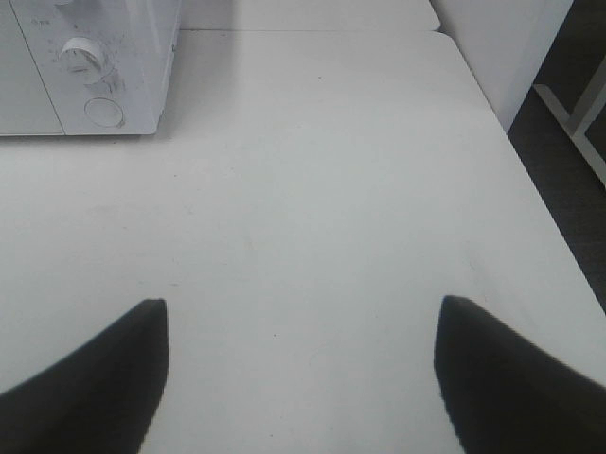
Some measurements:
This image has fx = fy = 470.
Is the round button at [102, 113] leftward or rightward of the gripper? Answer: Confirmed: left.
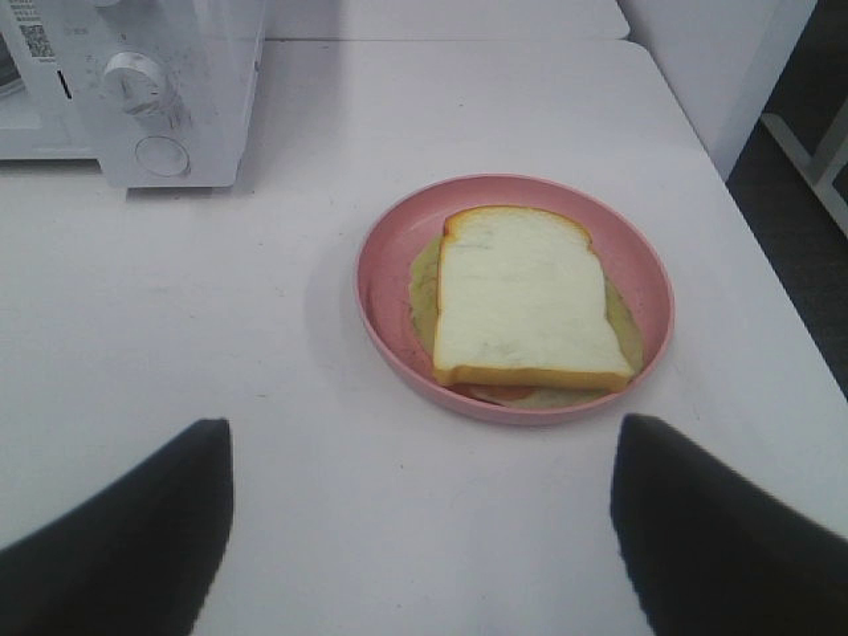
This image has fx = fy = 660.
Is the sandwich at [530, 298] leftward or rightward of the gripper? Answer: Confirmed: right.
